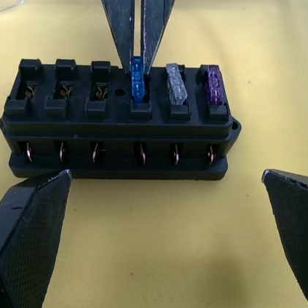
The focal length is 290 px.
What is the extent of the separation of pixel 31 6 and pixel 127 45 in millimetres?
125

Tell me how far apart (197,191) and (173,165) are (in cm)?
1.6

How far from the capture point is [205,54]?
174 mm

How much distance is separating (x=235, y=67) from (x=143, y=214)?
0.11 meters

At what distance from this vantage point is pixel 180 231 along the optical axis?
11.3 cm

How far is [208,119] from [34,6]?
6.26 inches

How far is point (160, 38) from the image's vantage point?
0.367 feet

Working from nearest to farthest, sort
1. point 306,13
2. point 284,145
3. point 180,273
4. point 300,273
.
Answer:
point 300,273
point 180,273
point 284,145
point 306,13

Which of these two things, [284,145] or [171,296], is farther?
[284,145]

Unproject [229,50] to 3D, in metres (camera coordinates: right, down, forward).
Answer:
(0.046, -0.064, 0.177)

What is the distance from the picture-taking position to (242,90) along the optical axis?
0.519 ft

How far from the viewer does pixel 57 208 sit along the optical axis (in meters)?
0.09

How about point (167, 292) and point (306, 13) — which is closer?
point (167, 292)

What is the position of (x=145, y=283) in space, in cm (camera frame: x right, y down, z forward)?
(-0.3, 4.6, 10.1)

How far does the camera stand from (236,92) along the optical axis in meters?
0.16

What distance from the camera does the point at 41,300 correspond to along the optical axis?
7.2cm

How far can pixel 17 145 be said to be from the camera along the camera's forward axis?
0.11 meters
